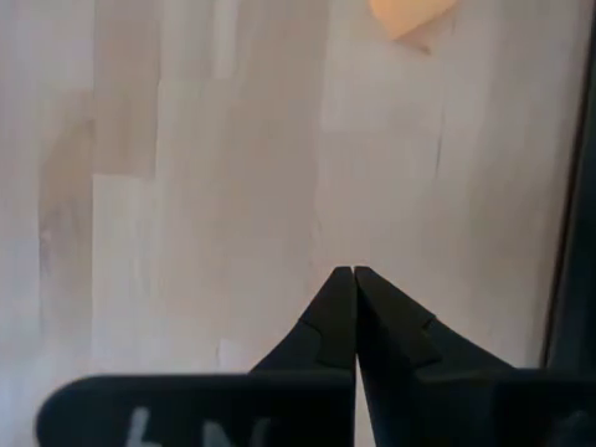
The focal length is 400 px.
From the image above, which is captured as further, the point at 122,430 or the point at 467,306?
the point at 467,306

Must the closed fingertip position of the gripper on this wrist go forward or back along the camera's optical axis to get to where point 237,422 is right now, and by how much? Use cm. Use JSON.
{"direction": "back", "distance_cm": 7.4}

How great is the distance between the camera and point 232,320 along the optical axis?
0.211 metres

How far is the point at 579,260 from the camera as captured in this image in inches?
5.45

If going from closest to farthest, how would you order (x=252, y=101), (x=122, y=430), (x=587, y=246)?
(x=122, y=430) < (x=587, y=246) < (x=252, y=101)

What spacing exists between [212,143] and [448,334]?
0.167 meters

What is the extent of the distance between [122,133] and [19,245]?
11.8 centimetres

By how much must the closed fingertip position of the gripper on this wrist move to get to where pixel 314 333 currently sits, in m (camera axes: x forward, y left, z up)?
(-0.040, 0.010, 0.000)

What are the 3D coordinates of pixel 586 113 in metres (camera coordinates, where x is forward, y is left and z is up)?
(0.137, -0.101, 0.039)

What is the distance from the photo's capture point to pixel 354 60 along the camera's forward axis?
17.6 centimetres

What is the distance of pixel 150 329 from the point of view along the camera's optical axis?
0.767 ft

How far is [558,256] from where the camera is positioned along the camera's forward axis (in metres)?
0.151

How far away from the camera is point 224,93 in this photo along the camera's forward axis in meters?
0.202

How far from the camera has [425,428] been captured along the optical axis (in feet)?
0.180

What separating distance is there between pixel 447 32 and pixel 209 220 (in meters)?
0.141

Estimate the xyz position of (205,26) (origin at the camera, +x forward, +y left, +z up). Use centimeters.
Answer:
(20.3, 4.7, 10.0)

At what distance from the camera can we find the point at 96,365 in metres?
0.254

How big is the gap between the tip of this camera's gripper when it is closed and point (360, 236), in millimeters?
75

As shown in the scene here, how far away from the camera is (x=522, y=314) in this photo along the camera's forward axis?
0.516 ft

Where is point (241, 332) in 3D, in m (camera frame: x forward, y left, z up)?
(0.210, 0.029, -0.057)

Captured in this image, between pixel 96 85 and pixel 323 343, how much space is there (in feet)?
0.757

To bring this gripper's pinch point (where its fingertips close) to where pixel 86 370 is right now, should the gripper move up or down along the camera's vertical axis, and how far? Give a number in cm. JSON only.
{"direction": "down", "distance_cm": 7.6}

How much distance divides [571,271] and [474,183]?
4.7cm

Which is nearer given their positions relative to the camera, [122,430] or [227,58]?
[122,430]

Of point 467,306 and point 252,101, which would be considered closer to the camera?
point 467,306

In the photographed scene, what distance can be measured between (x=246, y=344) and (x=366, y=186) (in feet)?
0.338

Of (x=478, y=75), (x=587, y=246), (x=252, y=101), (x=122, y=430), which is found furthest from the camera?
(x=252, y=101)
